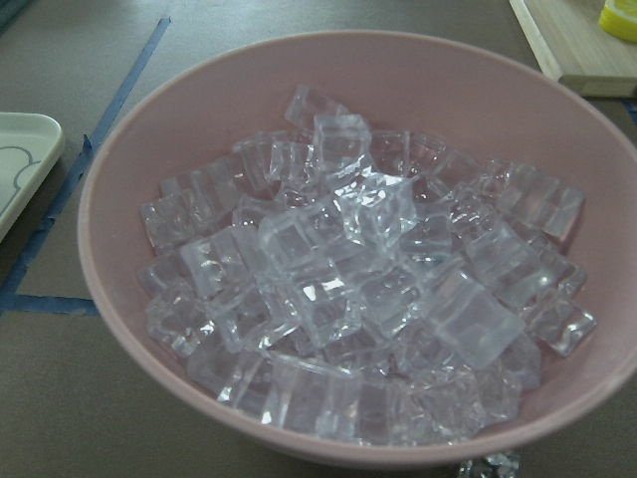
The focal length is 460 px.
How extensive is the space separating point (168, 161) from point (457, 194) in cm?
13.4

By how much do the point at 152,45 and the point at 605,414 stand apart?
433 mm

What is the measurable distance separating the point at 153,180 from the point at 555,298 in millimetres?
170

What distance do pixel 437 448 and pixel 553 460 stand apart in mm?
119

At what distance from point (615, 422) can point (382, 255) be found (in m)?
0.131

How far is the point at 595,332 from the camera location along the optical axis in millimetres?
153

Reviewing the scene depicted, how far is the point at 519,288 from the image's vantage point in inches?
7.02

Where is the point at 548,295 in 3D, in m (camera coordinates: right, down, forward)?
(0.085, 0.020, 0.172)

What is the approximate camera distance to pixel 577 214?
0.185 meters

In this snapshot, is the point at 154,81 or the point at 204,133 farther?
the point at 154,81

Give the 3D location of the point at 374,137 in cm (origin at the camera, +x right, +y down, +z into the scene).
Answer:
(2.9, -5.4, 23.9)

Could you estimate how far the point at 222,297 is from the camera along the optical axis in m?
0.172

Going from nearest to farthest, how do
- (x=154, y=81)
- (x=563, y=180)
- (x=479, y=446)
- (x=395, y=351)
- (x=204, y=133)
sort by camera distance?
(x=479, y=446)
(x=395, y=351)
(x=563, y=180)
(x=204, y=133)
(x=154, y=81)

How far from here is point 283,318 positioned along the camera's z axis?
170mm

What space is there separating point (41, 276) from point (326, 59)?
0.193 metres

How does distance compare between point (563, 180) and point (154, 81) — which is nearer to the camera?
point (563, 180)

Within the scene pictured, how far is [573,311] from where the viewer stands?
0.163 m

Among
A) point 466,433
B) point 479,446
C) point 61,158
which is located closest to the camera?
point 479,446

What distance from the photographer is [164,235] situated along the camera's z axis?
7.51 inches

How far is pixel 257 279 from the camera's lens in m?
0.177

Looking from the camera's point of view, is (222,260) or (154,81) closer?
(222,260)

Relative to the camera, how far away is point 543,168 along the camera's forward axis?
201 mm

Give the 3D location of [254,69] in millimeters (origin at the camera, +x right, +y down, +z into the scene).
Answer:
(-32, -84, 226)
